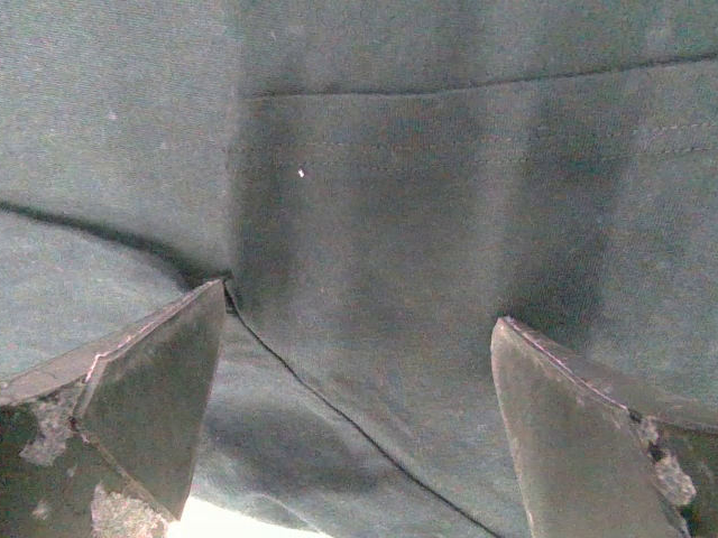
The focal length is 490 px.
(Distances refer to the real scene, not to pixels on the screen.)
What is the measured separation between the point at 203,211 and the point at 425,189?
0.07m

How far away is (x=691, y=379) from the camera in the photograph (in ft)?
0.42

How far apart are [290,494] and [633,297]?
159 millimetres

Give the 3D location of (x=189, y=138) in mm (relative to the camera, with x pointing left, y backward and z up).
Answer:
(49, -141, 38)

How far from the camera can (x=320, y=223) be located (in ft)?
0.46

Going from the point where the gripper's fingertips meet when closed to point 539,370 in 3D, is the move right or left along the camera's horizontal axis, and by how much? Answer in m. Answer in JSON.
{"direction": "right", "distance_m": 0.042}

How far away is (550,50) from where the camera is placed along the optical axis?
0.11 meters

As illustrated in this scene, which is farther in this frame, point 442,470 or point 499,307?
point 442,470

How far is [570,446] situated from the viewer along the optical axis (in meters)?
0.09

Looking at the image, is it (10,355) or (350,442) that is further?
(10,355)

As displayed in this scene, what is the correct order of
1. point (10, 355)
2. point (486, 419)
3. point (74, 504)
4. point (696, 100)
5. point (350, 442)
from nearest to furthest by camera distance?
point (74, 504) < point (696, 100) < point (486, 419) < point (350, 442) < point (10, 355)

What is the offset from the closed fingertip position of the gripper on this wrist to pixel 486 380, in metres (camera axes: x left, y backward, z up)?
(-0.041, 0.000, -0.017)

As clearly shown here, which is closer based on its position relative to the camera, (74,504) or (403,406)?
(74,504)

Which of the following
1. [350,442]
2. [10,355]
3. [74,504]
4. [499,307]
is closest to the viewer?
[74,504]

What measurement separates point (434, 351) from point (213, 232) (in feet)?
0.26

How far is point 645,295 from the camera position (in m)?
0.12

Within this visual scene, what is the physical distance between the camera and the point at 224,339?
0.17m

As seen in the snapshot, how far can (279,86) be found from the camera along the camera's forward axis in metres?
0.13

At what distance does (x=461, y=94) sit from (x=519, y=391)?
0.245ft

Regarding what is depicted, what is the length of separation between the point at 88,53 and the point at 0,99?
39mm

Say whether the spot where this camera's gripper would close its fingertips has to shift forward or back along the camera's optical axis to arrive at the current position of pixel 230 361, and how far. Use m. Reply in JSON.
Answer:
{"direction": "forward", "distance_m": 0.028}

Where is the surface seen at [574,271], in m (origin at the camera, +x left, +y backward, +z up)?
(-0.056, -0.124, -0.001)

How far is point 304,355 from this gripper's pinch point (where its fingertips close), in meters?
0.03

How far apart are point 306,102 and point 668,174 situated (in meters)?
0.09

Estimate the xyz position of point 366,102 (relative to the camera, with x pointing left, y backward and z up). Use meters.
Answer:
(-0.002, -0.124, 0.043)

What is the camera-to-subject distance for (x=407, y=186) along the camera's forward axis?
129 mm

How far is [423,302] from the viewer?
0.470 ft
